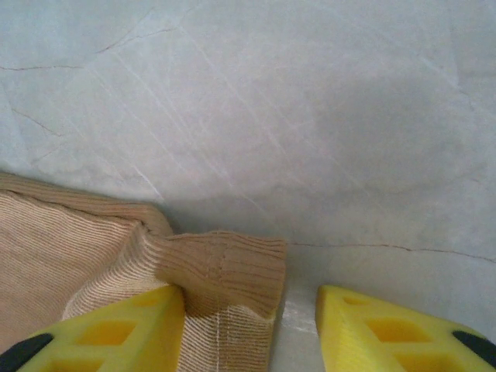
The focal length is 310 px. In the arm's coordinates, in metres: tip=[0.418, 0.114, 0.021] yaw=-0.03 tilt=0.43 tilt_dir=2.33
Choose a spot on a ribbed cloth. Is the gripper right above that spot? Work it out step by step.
Ribbed cloth: pixel (80, 252)
Spot straight below the gripper: (249, 301)
Offset right in the image ≈ -0.075 m
Offset up in the image ≈ 0.005 m
Image right, in the arm's axes = (cos(yaw), sin(yaw)) = (cos(-0.03), sin(-0.03)) = (1.000, -0.030)
Image up, in the arm's axes = (-sin(yaw), cos(yaw)) = (0.030, 1.000)
Move = offset right × image right + offset up × image up = -0.075 × (1.000, -0.030) + 0.005 × (0.030, 1.000) = (-0.075, 0.007) m
Goal = tip + move = (0.418, 0.114) + (-0.075, 0.007) = (0.343, 0.121) m
Distance to move = √((-0.075)² + 0.007²) = 0.075 m
Lined up (within 0.02 m)? 0.075 ≥ 0.02, so no
